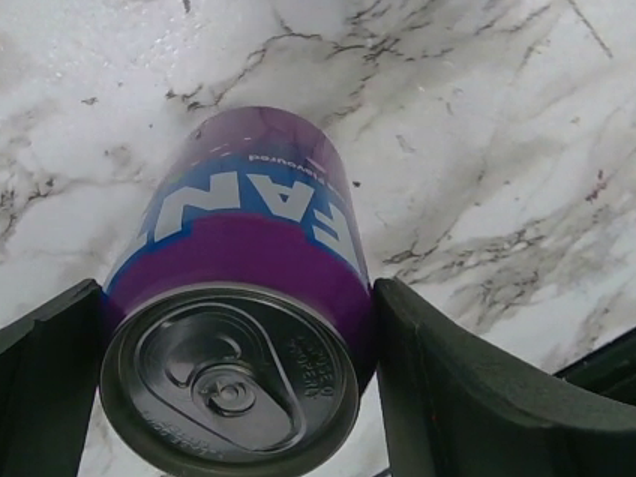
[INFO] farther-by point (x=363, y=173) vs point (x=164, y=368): 0.163 metres
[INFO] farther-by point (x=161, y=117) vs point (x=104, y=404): 0.162 metres
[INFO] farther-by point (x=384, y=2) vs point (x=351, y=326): 0.095 metres
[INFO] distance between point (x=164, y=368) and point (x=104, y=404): 0.015 metres
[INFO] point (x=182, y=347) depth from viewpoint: 0.098 metres
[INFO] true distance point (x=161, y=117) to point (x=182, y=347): 0.159 metres
